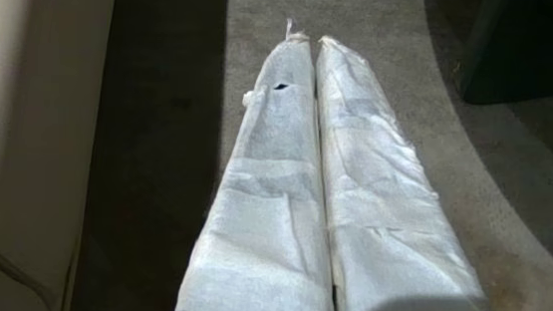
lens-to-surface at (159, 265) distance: 71 cm
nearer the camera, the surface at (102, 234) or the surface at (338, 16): The surface at (102, 234)
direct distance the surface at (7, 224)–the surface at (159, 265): 38 cm
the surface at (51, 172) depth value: 42 cm
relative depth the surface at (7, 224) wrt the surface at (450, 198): -43 cm
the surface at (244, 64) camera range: 81 cm
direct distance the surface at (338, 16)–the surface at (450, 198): 28 cm
